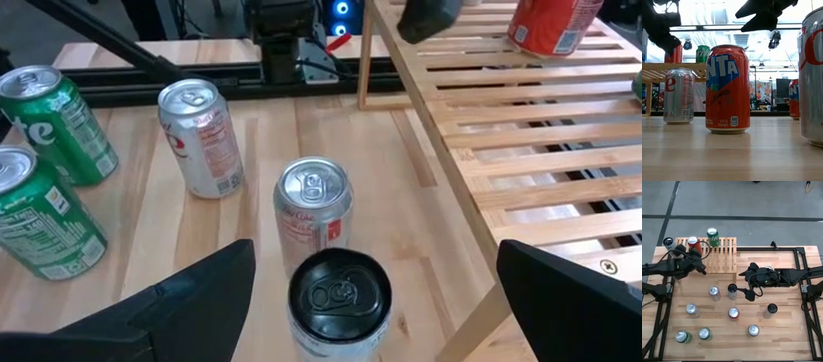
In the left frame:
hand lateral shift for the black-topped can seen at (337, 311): left: 2 centimeters
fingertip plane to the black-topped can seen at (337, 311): 5 centimeters
